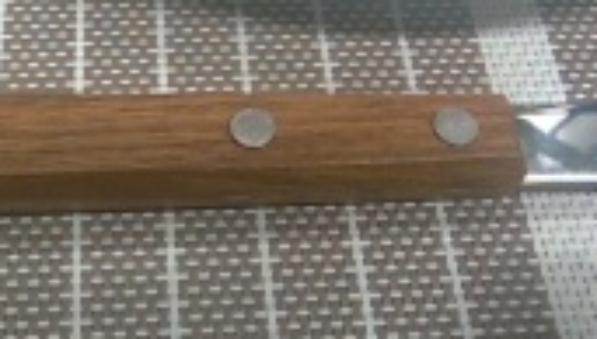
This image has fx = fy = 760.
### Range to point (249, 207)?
4.2 inches

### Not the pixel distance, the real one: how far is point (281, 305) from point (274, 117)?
1.0 inches

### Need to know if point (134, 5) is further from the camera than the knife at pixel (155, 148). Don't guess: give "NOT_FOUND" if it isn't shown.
yes

